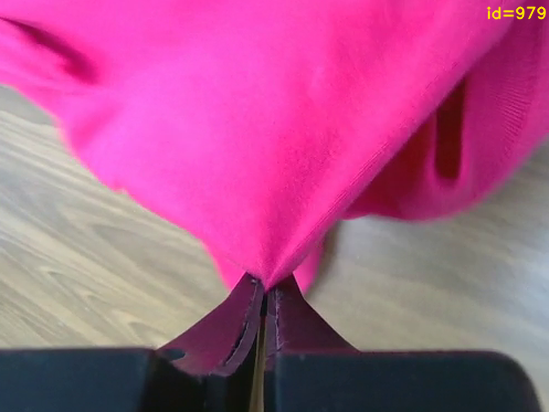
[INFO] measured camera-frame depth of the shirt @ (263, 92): 0.175 m.
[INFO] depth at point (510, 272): 0.176 m.
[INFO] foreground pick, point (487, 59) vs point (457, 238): Point (487, 59).
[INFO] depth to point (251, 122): 0.176 m.
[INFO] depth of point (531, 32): 0.138 m.
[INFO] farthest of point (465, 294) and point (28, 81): Point (28, 81).
